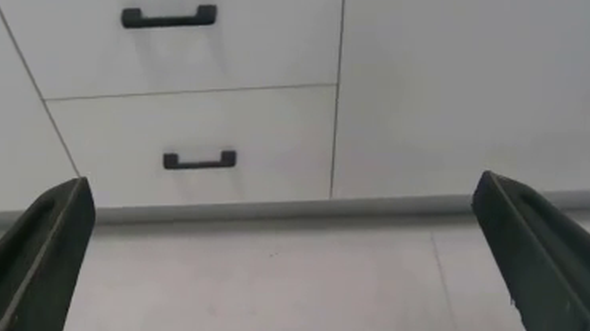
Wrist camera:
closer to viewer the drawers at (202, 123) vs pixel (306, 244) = the drawers at (202, 123)
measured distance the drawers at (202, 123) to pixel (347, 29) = 22.7 cm
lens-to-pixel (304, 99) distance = 69.0 cm
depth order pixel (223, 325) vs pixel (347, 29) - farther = pixel (223, 325)
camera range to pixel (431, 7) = 60.7 cm
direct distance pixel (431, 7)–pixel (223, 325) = 53.5 cm
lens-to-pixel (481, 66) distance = 67.0 cm
